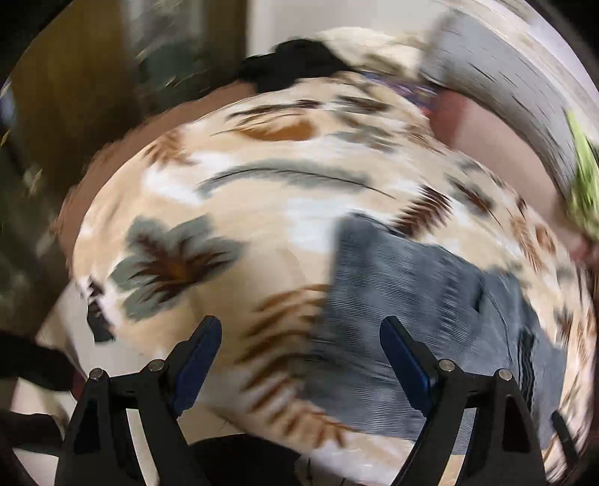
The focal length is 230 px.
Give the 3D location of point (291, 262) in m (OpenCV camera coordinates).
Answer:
(-0.006, 0.005, 0.217)

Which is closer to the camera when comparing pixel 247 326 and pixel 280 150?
pixel 247 326

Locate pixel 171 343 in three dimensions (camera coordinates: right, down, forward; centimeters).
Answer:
(-11.4, 7.8, 17.3)

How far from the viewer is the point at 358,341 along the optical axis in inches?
6.50

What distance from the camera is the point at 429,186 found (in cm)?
33.3

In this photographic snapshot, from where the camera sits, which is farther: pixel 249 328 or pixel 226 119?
pixel 226 119

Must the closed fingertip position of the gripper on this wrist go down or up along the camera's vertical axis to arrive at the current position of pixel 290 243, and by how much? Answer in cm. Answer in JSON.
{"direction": "up", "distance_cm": 4.8}

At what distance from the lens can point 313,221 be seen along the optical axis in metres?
0.25

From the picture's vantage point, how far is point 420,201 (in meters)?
0.30

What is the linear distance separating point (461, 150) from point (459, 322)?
581 mm

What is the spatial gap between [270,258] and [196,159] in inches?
7.75

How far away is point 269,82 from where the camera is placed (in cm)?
45.6

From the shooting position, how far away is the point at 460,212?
31.3cm

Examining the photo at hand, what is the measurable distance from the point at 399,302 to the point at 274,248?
0.13 meters

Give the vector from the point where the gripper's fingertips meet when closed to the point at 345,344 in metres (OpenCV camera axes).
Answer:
(0.037, 0.033, 0.037)

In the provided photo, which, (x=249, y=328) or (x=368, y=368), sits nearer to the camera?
(x=368, y=368)

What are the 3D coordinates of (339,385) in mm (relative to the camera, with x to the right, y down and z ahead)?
(32, 100, 157)

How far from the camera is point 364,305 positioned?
0.572 feet

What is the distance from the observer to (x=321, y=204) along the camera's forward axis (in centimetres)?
26.5

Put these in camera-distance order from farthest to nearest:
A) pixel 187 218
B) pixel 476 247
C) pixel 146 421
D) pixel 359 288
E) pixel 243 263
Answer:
1. pixel 476 247
2. pixel 187 218
3. pixel 243 263
4. pixel 359 288
5. pixel 146 421

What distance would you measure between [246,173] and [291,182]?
0.06m

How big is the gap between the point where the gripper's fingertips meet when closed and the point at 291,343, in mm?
62

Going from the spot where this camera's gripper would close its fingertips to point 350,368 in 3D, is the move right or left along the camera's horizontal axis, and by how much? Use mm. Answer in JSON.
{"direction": "right", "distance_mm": 40}

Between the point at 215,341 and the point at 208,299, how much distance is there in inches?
3.71

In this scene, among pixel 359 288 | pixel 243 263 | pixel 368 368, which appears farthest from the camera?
pixel 243 263

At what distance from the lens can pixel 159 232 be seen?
0.22 metres

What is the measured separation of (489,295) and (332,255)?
0.18 meters
